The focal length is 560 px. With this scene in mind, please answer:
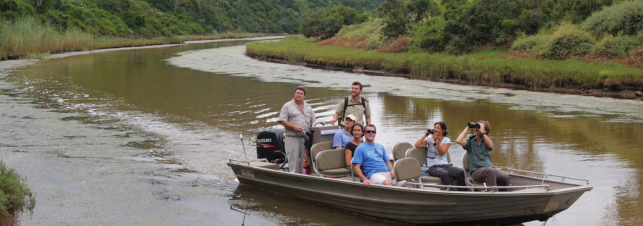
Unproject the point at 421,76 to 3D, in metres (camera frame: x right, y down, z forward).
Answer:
(4.56, -1.64, 25.46)

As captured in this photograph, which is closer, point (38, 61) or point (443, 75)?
point (443, 75)

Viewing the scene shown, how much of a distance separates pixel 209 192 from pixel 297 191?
1.48 meters

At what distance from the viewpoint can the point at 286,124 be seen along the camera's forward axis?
26.6 ft

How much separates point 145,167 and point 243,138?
8.95 ft

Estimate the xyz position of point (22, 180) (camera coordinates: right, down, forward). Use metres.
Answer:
(-4.27, 0.97, 8.01)

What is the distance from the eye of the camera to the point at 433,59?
84.9ft

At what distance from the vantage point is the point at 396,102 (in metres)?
18.2

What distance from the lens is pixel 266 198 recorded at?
836 centimetres

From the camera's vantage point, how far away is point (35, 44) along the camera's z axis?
41.4m

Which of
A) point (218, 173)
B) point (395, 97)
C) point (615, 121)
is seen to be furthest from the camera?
point (395, 97)

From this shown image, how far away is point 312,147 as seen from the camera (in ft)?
25.7

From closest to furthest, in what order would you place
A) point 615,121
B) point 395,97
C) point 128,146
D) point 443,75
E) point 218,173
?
point 218,173 < point 128,146 < point 615,121 < point 395,97 < point 443,75

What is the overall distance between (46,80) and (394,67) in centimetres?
1623

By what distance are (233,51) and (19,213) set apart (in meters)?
46.1

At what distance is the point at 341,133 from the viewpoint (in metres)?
7.82

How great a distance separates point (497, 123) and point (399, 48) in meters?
20.5

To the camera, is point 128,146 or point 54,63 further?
point 54,63

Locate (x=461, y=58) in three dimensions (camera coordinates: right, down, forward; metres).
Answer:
(6.32, -2.46, 25.30)

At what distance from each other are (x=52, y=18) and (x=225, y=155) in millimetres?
46548

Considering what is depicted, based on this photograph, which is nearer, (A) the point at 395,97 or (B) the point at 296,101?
(B) the point at 296,101

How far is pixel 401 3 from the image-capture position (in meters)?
44.2

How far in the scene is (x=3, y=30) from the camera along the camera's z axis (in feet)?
122
